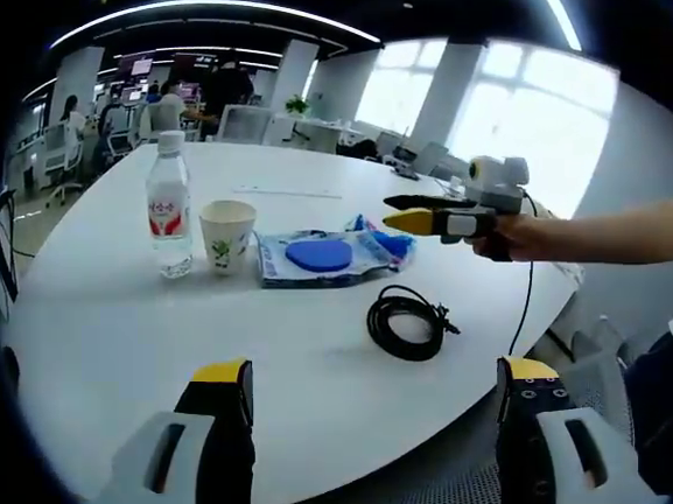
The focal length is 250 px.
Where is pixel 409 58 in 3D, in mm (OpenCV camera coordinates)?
(1056, -3132, 2950)

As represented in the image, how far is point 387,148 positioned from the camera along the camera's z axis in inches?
111.04

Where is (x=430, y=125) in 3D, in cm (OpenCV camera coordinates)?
(118.1, -166.7, 274.7)

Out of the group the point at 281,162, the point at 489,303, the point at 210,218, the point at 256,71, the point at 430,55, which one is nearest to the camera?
the point at 210,218

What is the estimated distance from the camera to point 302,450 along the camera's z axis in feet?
0.50

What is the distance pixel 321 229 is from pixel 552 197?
7.459 ft

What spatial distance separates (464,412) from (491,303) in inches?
10.51

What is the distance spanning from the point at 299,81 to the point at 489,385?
20.065 ft

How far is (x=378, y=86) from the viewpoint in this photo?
3648 mm

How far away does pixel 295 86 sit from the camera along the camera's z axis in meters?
4.70

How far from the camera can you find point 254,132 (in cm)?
183.4

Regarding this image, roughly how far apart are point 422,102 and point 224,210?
11.388ft

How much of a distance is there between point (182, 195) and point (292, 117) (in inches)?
133.86

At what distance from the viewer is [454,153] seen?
249.9 cm

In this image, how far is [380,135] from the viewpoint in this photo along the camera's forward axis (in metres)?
2.94

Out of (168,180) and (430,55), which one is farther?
(430,55)

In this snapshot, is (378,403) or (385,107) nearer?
(378,403)

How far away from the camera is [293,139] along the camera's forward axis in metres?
5.06

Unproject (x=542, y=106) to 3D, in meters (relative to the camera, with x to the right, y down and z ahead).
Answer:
(1.941, -1.468, 1.447)

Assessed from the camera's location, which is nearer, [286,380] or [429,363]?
[286,380]

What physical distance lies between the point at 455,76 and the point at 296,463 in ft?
11.62

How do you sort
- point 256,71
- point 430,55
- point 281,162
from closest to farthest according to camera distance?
point 281,162
point 430,55
point 256,71

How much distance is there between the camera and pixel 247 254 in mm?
356
